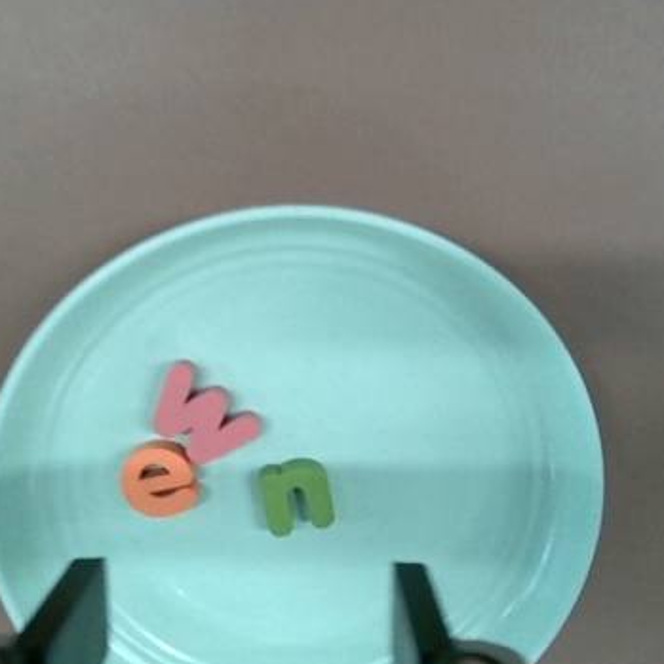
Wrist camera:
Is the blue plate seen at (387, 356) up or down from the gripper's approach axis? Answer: Up.
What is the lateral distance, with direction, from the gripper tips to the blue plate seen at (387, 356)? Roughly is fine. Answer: 4 centimeters right.
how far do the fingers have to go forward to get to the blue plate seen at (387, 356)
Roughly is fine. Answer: 9 centimeters.
